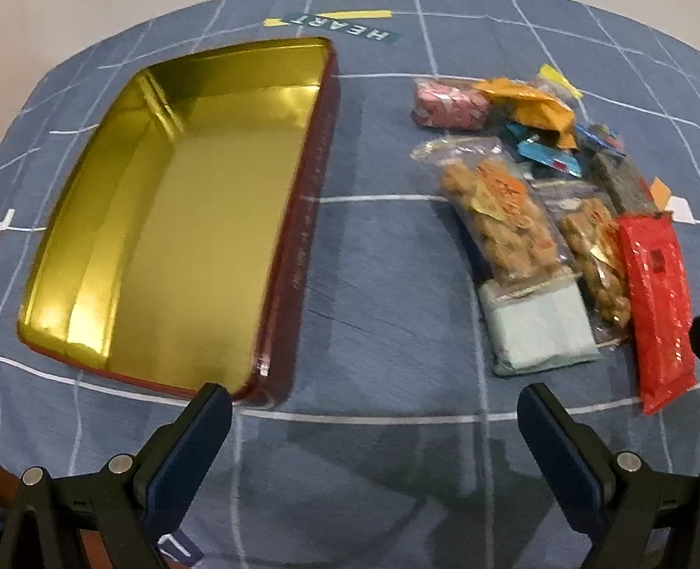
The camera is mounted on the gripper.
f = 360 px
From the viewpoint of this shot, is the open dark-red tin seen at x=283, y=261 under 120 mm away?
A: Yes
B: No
B
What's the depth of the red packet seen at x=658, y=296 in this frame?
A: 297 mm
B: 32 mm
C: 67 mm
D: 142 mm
D
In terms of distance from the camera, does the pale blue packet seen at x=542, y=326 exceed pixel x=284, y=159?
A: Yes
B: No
B
